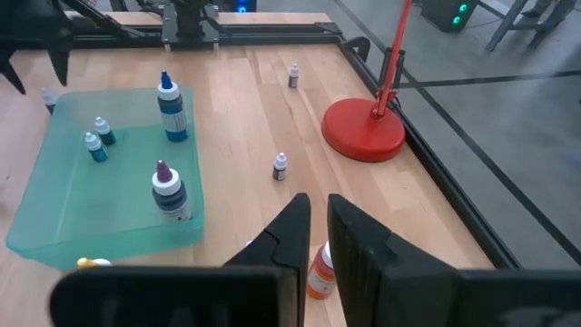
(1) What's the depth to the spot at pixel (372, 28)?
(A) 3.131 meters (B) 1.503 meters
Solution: (A)
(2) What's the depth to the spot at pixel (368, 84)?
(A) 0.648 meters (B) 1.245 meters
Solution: (A)
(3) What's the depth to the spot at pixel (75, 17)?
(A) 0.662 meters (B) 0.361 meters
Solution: (A)
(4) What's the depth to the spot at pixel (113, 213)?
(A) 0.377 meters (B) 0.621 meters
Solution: (A)
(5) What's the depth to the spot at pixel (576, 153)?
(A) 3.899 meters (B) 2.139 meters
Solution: (B)
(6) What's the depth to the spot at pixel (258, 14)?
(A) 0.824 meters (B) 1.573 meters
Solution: (A)
